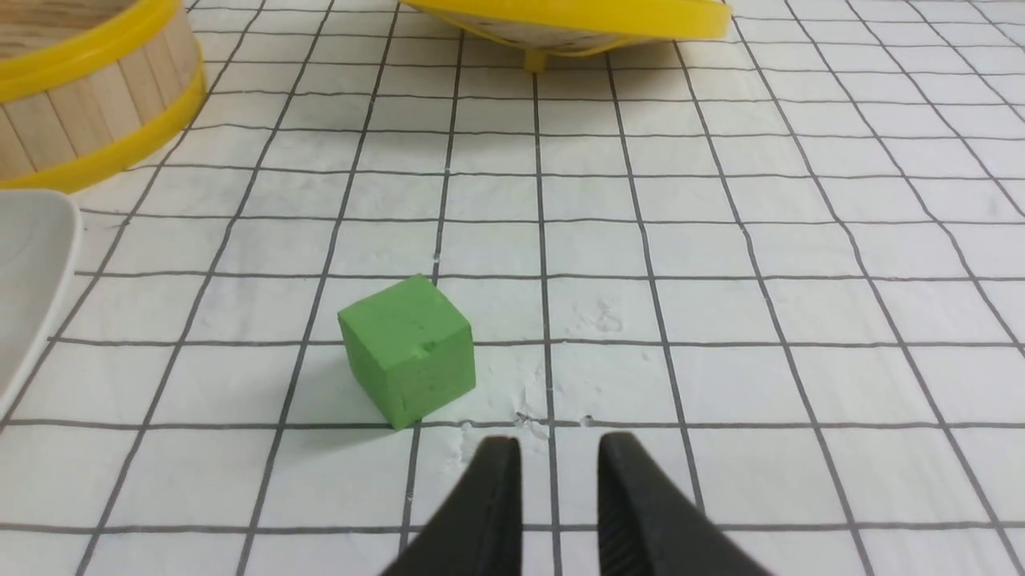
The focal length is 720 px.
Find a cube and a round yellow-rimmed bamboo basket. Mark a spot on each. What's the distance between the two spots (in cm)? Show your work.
Cube: at (407, 334), depth ≈ 25.0 cm
Round yellow-rimmed bamboo basket: at (101, 58), depth ≈ 35.2 cm
Offset across the image ≈ 20.9 cm
Depth offset = 35.2 − 25.0 = 10.2 cm
Distance = √(offset across the image² + depth offset²) = √(20.9² + 10.2²) = 23.3 cm
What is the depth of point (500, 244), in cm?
34.5
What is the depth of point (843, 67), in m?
0.486
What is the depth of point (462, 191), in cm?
37.6
